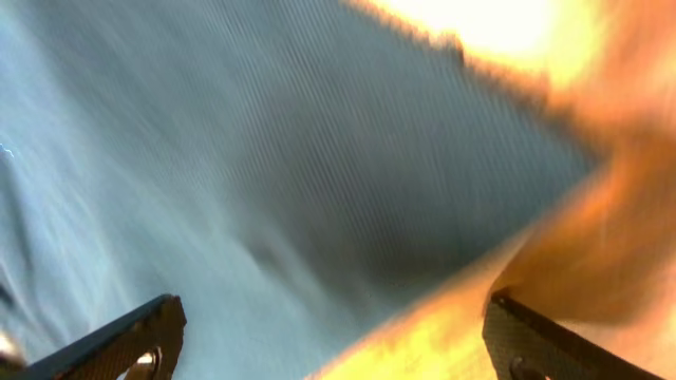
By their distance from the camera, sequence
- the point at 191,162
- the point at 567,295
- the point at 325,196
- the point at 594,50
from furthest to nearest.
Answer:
the point at 191,162
the point at 325,196
the point at 567,295
the point at 594,50

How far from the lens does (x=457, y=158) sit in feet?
0.265

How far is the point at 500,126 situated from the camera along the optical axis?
0.073 m

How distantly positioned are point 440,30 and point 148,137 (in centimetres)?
11.6

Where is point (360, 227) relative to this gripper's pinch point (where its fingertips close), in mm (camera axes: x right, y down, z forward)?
(8, -23, 9)

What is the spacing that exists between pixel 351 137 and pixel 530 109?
4.2 cm

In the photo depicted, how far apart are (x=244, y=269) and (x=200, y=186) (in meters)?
0.039

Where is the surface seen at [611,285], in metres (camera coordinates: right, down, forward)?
(0.063, 0.022, 0.078)

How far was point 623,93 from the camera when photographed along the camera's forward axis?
0.061m

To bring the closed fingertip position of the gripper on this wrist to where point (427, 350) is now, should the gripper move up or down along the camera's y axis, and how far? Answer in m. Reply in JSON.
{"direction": "down", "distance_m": 0.020}

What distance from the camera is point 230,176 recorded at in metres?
0.121

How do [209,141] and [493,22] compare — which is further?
[209,141]

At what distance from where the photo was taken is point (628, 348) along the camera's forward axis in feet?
0.270

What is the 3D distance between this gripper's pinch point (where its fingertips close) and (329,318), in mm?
40

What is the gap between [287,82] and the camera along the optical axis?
0.305 feet

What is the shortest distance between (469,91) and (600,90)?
2.3 cm

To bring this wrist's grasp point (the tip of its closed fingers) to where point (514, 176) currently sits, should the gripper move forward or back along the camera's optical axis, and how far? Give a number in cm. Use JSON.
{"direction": "back", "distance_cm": 1.8}

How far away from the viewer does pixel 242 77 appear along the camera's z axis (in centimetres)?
10.0

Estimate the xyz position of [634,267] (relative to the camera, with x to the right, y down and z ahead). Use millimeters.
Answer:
(65, 17, 74)

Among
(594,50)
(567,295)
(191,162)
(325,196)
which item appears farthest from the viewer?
(191,162)

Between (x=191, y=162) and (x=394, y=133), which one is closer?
(x=394, y=133)

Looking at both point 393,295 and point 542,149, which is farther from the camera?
point 393,295

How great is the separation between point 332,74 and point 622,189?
0.068 metres

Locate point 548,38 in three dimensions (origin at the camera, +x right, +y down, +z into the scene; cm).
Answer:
(4.0, -2.8, 6.3)

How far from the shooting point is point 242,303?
15.7cm

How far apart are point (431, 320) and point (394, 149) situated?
0.188ft

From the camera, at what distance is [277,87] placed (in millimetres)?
96
